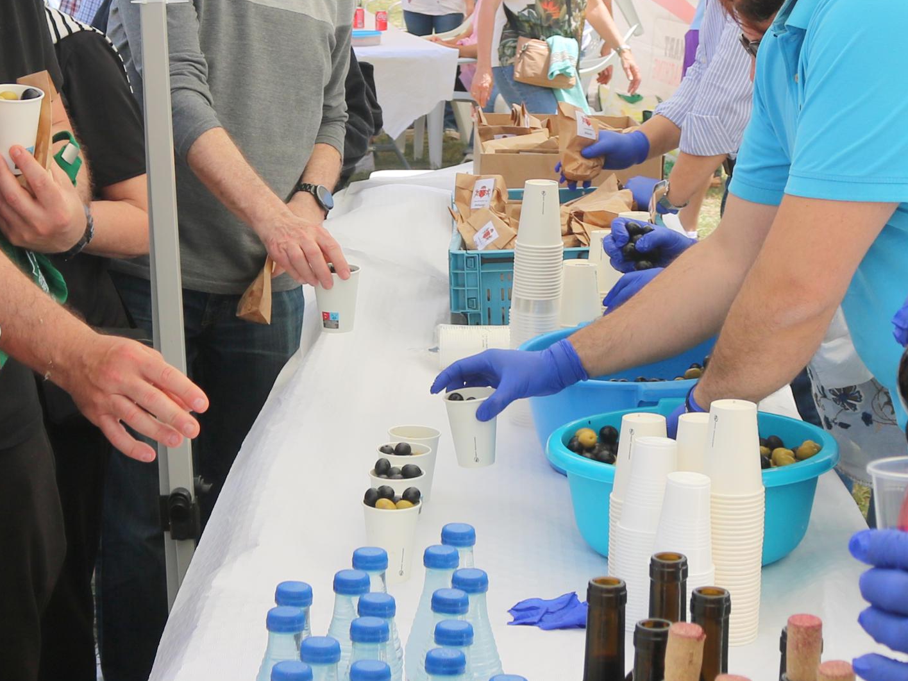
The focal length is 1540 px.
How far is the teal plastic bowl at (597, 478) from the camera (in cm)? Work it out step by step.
Endpoints: (547, 455), (838, 455)
Physical span: about 39.4 cm
Apparent span = 838 - 547 = 291 px
Depth = focal length * physical span / apparent span = 1540 * 39.4 / 291 = 208.5 cm
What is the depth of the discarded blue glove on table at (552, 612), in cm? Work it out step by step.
Endpoints: (510, 617), (586, 609)
Physical span: about 9.5 cm
Apparent span = sqrt((586 - 510)^2 + (617 - 609)^2) = 76 px
Depth = focal length * physical span / apparent span = 1540 * 9.5 / 76 = 192.5 cm
